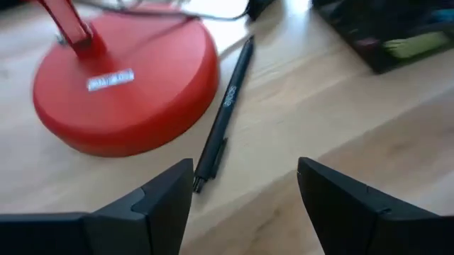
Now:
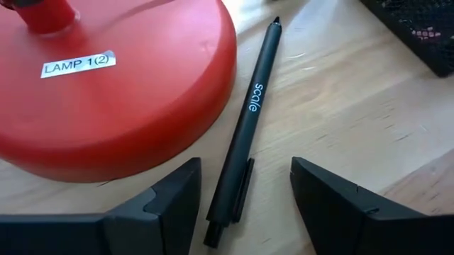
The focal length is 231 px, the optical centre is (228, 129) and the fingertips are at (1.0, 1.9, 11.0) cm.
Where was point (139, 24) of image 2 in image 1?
[149, 51]
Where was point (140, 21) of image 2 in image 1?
[150, 49]
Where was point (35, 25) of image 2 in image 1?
[82, 56]
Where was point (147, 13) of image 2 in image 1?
[154, 43]
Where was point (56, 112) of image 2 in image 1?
[97, 110]
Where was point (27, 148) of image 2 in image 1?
[79, 132]
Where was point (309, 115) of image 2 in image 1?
[272, 106]
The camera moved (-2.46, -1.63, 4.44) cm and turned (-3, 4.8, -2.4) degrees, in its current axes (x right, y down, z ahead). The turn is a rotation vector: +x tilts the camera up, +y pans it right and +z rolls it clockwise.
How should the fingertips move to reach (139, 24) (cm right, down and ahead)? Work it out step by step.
In image 1: (149, 51)
Lens distortion: small, but the shift is too small to rely on once the turn is undone
Depth ≈ 11.7 cm
Right of the camera = (x - centre x) · depth / focal length = (139 - 228) · 11.7 / 231 = -4.5 cm
Down from the camera = (y - centre y) · depth / focal length = (24 - 129) · 11.7 / 231 = -5.3 cm
Offset = (right, down, depth) - fingertips = (-4.5, -5.3, 11.7) - (1.0, 1.9, 11.0) = (-5.5, -7.2, 0.7) cm
Would closing now pinch that exact spot? no
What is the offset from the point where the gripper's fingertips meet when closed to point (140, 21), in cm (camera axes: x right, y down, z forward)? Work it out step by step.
In image 1: (150, 49)
Lens distortion: small, but the shift is too small to rely on once the turn is undone
Depth ≈ 11.8 cm
Right of the camera = (x - centre x) · depth / focal length = (140 - 228) · 11.8 / 231 = -4.5 cm
Down from the camera = (y - centre y) · depth / focal length = (21 - 129) · 11.8 / 231 = -5.5 cm
Offset = (right, down, depth) - fingertips = (-4.5, -5.5, 11.8) - (1.0, 1.9, 11.0) = (-5.5, -7.4, 0.8) cm
Would closing now pinch that exact spot? no
